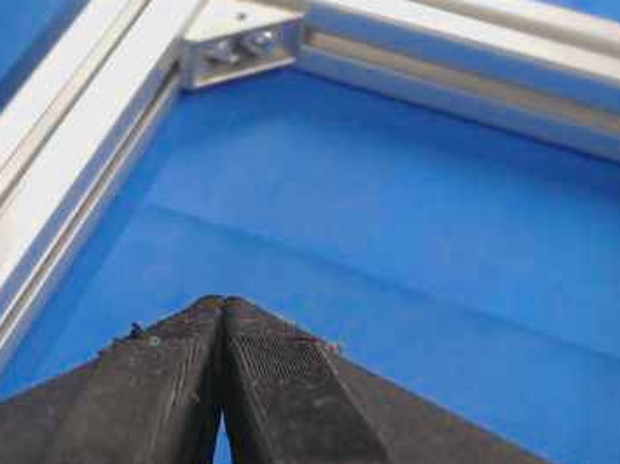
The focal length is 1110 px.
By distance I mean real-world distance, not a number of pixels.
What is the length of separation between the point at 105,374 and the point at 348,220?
0.22m

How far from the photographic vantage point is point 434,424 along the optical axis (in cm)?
8.2

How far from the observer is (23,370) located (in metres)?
0.26

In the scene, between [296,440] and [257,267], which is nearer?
[296,440]

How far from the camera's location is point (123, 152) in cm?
30.9

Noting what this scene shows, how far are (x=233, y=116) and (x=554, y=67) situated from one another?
9.5 centimetres

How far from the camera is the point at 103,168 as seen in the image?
29.3 centimetres

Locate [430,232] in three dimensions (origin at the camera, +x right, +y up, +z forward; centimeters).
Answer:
(3.3, 0.0, 31.4)

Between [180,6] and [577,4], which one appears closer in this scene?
[180,6]

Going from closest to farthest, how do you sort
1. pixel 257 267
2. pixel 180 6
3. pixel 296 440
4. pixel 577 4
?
pixel 296 440, pixel 257 267, pixel 180 6, pixel 577 4

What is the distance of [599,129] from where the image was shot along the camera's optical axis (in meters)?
0.34

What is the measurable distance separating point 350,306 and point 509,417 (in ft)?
0.16

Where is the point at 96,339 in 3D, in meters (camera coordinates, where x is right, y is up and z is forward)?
(-0.053, -0.027, 0.271)

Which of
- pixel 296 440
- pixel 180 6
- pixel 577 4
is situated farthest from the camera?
pixel 577 4

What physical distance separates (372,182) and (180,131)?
0.06 meters

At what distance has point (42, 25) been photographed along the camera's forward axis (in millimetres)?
357

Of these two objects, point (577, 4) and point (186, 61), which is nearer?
point (186, 61)

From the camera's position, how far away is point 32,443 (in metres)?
0.08

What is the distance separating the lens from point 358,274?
299 millimetres

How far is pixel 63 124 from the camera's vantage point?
0.29 meters

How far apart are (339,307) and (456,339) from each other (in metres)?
0.03

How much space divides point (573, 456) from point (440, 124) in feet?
0.39

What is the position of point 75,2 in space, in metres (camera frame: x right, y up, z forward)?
(-0.078, 0.076, 0.368)
